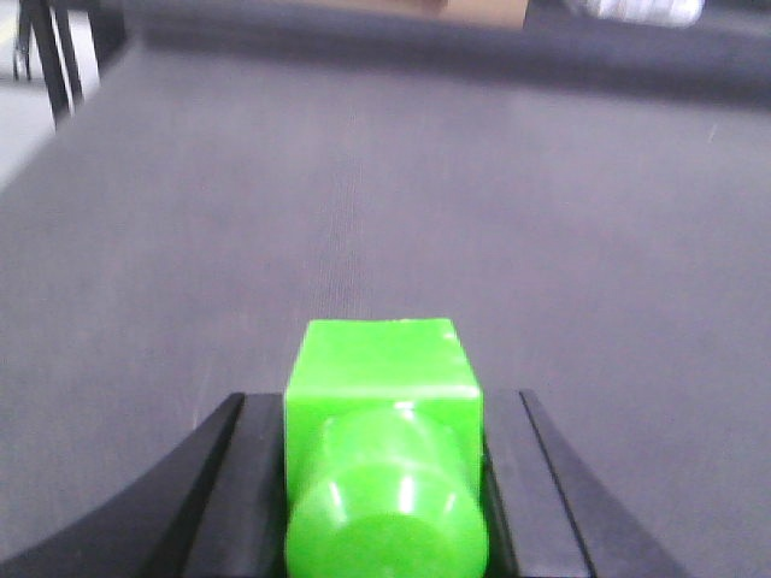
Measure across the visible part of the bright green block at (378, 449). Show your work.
Real size ≈ 3.1 cm
Endpoints: (286, 450), (481, 448)
Size in pixels = √((481 − 286)² + (450 − 448)²) = 195 px
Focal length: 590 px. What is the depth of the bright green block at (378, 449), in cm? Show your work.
Distance = focal length × real size / size in pixels = 590 × 3.1 / 195 = 9.4 cm
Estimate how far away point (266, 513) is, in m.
0.087
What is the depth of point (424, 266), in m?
0.509
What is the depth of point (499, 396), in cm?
10.7
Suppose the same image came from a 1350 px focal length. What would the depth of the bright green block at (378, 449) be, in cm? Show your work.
Distance = focal length × real size / size in pixels = 1350 × 3.1 / 195 = 21.5 cm
